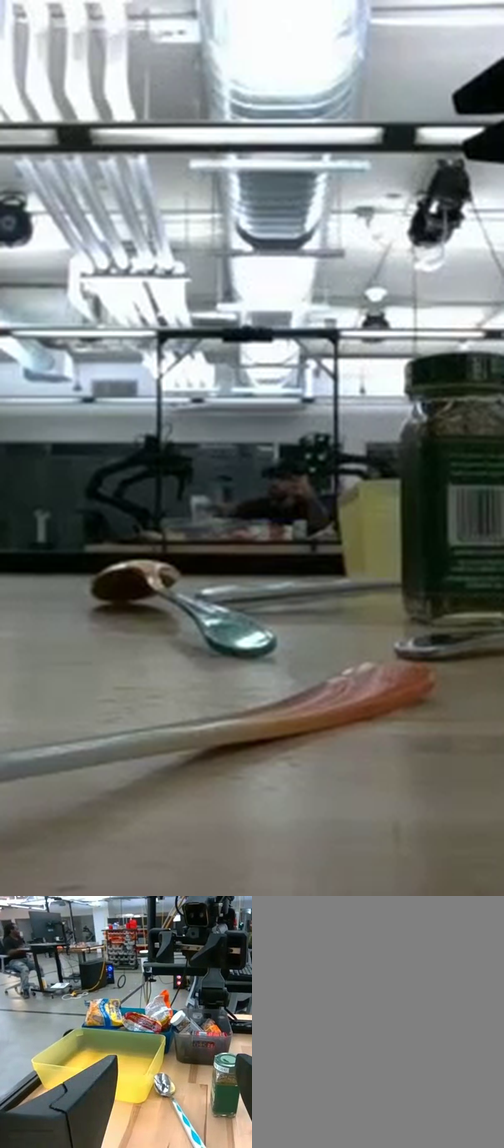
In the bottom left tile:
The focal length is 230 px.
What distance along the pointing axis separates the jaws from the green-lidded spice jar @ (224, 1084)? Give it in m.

about 0.216m

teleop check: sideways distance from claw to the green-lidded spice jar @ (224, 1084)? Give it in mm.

right 101mm

